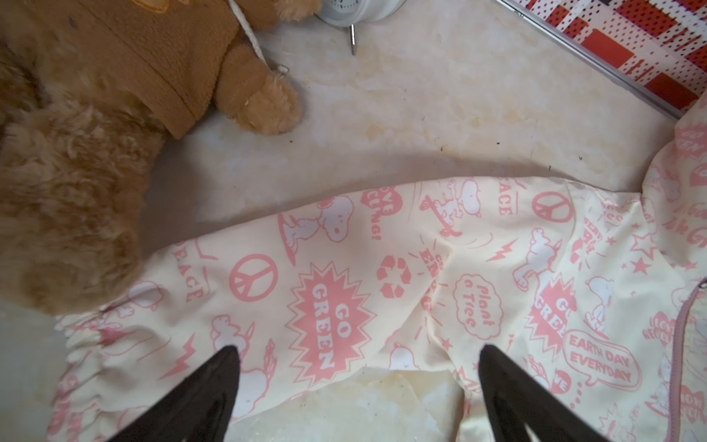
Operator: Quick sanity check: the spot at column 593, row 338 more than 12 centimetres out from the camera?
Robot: Yes.
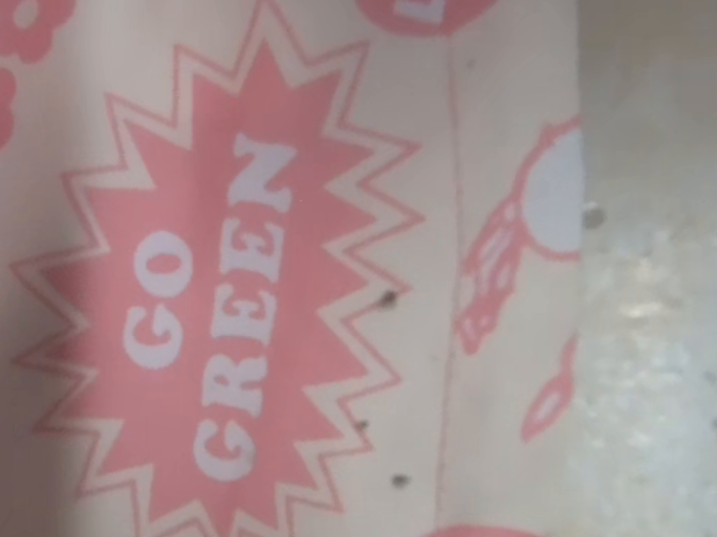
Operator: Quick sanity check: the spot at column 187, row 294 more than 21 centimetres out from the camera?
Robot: No.
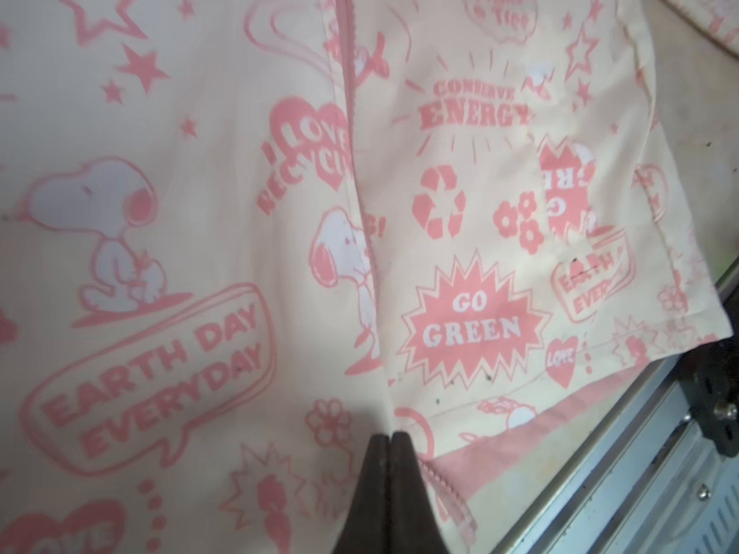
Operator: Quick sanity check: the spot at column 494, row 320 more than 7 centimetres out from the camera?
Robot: Yes.
